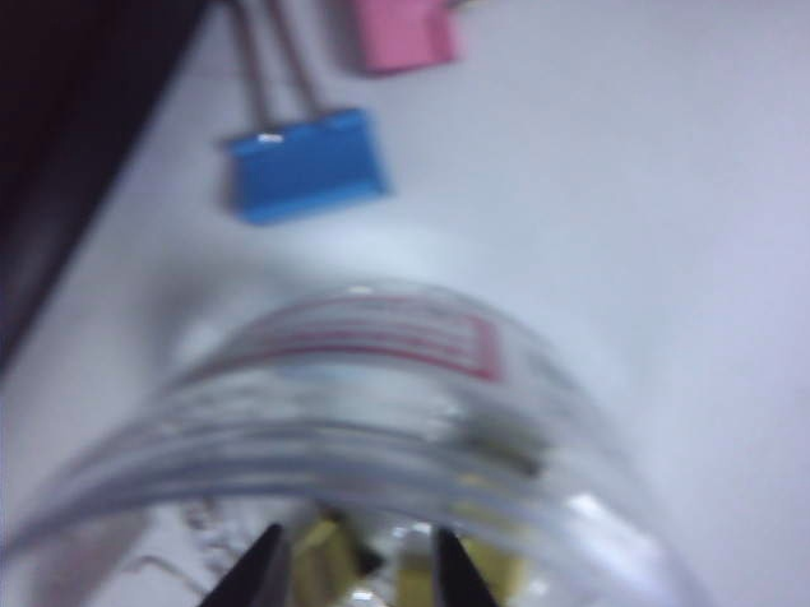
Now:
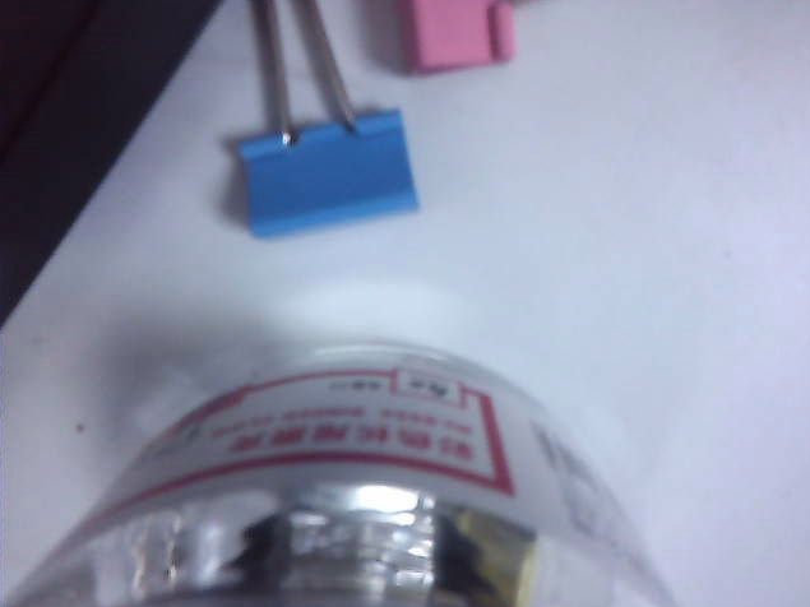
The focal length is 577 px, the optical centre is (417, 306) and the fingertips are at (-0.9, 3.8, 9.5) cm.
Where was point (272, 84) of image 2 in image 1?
[255, 92]
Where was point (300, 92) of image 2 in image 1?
[279, 97]
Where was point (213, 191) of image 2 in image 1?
[213, 186]
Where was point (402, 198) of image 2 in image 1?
[371, 185]
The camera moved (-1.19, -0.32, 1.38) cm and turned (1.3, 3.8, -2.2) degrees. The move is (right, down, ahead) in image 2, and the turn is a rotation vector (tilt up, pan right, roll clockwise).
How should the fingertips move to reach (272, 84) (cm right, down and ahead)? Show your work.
In image 1: (255, 92)
Lens distortion: small
Corrected for the turn = (255, 92) rotated by (-1.3, -3.8, 2.2) degrees = (223, 96)
Disparity in x = 223 - 272 = -49 px
Pixels from centre = 223 - 417 = -194 px
Depth = (focal length * move right - pixels from centre * move ahead) / disparity = (577 * (-1.19) - (-194) * 1.38) / (-49) = (-686.63 - (-267.72)) / (-49) = -418.91 / (-49) = 8.5 cm
Right of the camera = (x - centre x) * depth / focal length = (272 - 417) * 8.5 / 577 = -2.1 cm
Down from the camera = (y - centre y) * depth / focal length = (84 - 306) * 8.5 / 577 = -3.3 cm
From the fingertips = (right, down, depth) - fingertips = (-2.1, -3.3, 8.5) - (-0.9, 3.8, 9.5) = (-1.2, -7.1, -1.0) cm
Between the fingers? no
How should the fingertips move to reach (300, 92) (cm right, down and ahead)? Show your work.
In image 1: (279, 97)
Lens distortion: small
Corrected for the turn = (279, 97) rotated by (-1.3, -3.8, 2.2) degrees = (247, 102)
Disparity in x = 247 - 300 = -53 px
Pixels from centre = 247 - 417 = -170 px
Depth = (focal length * move right - pixels from centre * move ahead) / disparity = (577 * (-1.19) - (-170) * 1.38) / (-53) = (-686.63 - (-234.6)) / (-53) = -452.03 / (-53) = 8.5 cm
Right of the camera = (x - centre x) * depth / focal length = (300 - 417) * 8.5 / 577 = -1.7 cm
Down from the camera = (y - centre y) * depth / focal length = (92 - 306) * 8.5 / 577 = -3.2 cm
From the fingertips = (right, down, depth) - fingertips = (-1.7, -3.2, 8.5) - (-0.9, 3.8, 9.5) = (-0.8, -7.0, -1.0) cm
Between the fingers? no
